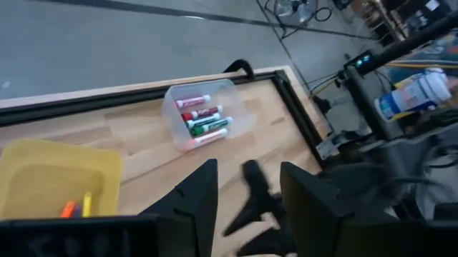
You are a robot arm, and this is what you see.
Does dragging the yellow marker at pixel (88, 195) leftward take it away from the middle of the image? -> yes
Moving sideways, through which edge could the yellow marker at pixel (88, 195) leave the frame only after the longer trip: right or left? -> right
If the hand sits mid-frame, which side of it, right or left, has less room to spare because of the yellow bin at pixel (51, 170)? -> left
